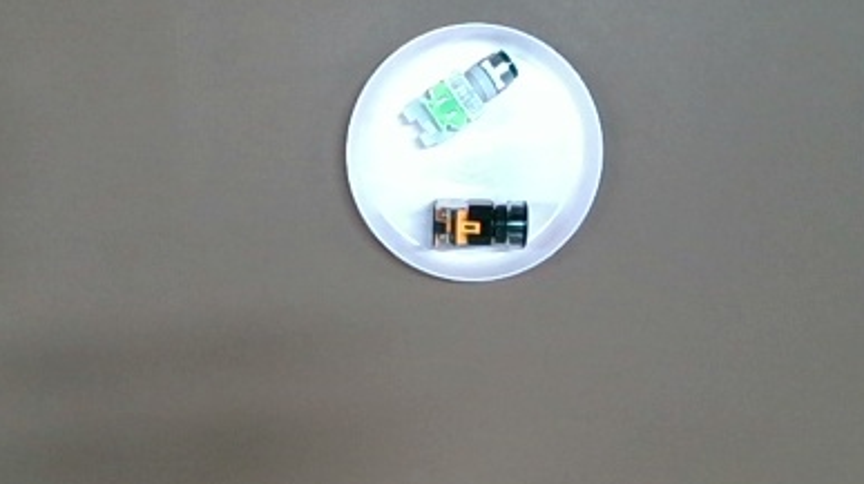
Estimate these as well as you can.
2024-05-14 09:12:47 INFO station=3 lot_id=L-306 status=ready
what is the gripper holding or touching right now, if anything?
nothing that i can see
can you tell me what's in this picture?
a round white plate on a plain brownish-grey surface, holding two small switch-like parts, one green and white and the other black and orange.
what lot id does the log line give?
L-306
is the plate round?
yes, it is
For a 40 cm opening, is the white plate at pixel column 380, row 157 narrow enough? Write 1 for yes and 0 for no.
1
